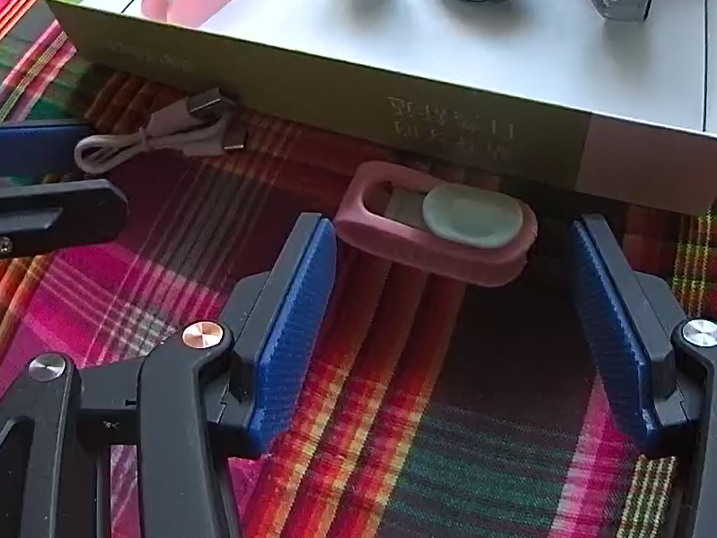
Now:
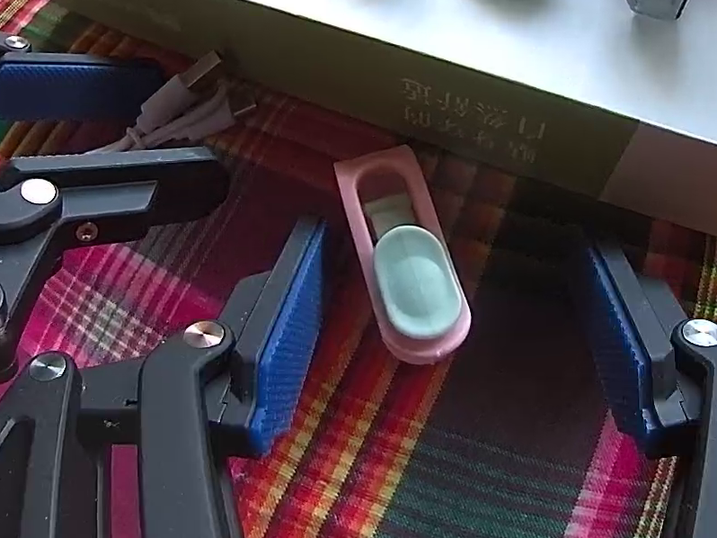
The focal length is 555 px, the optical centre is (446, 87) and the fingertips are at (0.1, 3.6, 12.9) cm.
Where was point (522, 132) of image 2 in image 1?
[495, 134]
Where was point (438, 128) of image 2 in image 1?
[426, 138]
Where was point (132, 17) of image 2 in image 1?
[151, 64]
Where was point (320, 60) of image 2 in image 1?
[320, 89]
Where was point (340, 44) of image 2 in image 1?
[336, 73]
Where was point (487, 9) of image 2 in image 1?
[469, 29]
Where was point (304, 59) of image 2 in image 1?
[305, 89]
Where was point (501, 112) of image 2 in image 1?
[475, 118]
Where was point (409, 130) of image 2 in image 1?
[404, 144]
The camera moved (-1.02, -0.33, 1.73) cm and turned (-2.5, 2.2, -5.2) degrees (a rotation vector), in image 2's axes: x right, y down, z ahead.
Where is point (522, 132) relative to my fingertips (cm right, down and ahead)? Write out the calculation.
Same point in image 1: (495, 134)
Lens distortion: small
With the camera's turn undone = (495, 134) rotated by (2.5, -2.2, 5.2) degrees = (470, 113)
Parallax in x = 470 − 522 = -52 px
Pixels from centre = 470 − 446 = 24 px
Depth = (focal length × move right − pixels from centre × move ahead) / parallax = (555 × (-1.02) − 24 × 1.73) / (-52) = (-566.1 − 41.52) / (-52) = -607.62 / (-52) = 11.7 cm
Right of the camera = (x − centre x) × depth / focal length = (522 − 446) × 11.7 / 555 = 1.6 cm
Down from the camera = (y − centre y) × depth / focal length = (132 − 87) × 11.7 / 555 = 0.9 cm
From the fingertips = (right, down, depth) − fingertips = (1.6, 0.9, 11.7) − (0.1, 3.6, 12.9) = (1.5, -2.7, -1.2) cm
Between the fingers? no
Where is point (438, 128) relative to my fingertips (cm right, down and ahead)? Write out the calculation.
Same point in image 1: (426, 138)
Lens distortion: small
With the camera's turn undone = (426, 138) rotated by (2.5, -2.2, 5.2) degrees = (401, 111)
Parallax in x = 401 − 438 = -37 px
Pixels from centre = 401 − 446 = -45 px
Depth = (focal length × move right − pixels from centre × move ahead) / parallax = (555 × (-1.02) − (-45) × 1.73) / (-37) = (-566.1 − (-77.85)) / (-37) = -488.25 / (-37) = 13.2 cm
Right of the camera = (x − centre x) × depth / focal length = (438 − 446) × 13.2 / 555 = -0.2 cm
Down from the camera = (y − centre y) × depth / focal length = (128 − 87) × 13.2 / 555 = 1.0 cm
From the fingertips = (right, down, depth) − fingertips = (-0.2, 1.0, 13.2) − (0.1, 3.6, 12.9) = (-0.3, -2.6, 0.3) cm
Between the fingers? no
